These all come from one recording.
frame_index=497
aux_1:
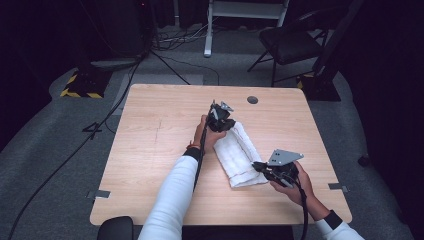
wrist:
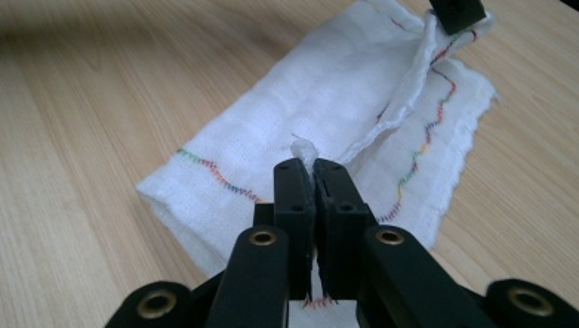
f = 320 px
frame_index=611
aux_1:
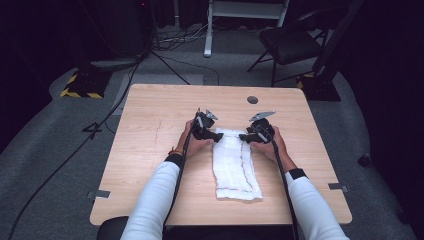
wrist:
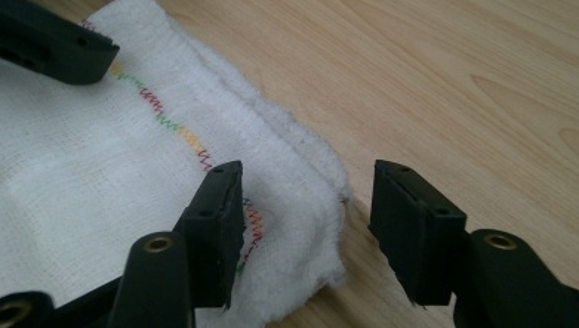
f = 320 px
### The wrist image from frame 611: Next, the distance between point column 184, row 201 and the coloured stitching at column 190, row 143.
1.9 cm

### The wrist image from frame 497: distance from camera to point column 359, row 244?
7.8 cm

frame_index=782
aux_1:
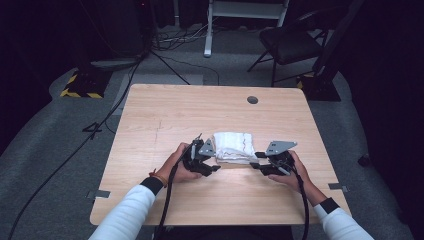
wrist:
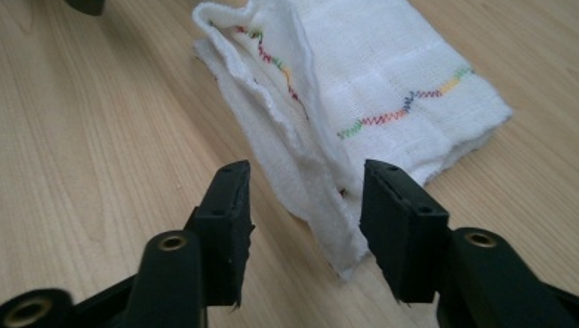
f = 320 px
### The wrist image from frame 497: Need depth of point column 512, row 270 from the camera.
18.8 cm

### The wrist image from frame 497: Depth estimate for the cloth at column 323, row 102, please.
22.5 cm

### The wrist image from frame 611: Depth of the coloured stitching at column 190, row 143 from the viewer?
10.1 cm

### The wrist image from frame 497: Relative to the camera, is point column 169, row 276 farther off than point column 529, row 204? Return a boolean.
false

